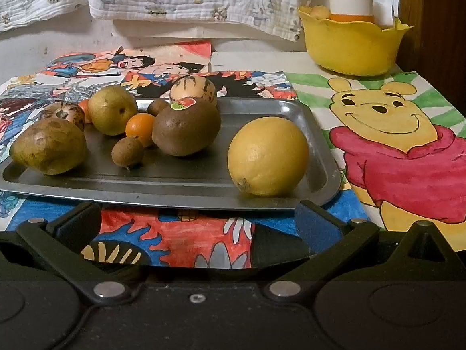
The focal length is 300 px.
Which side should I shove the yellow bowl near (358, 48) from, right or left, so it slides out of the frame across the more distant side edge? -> right
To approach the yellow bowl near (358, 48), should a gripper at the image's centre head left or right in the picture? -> right
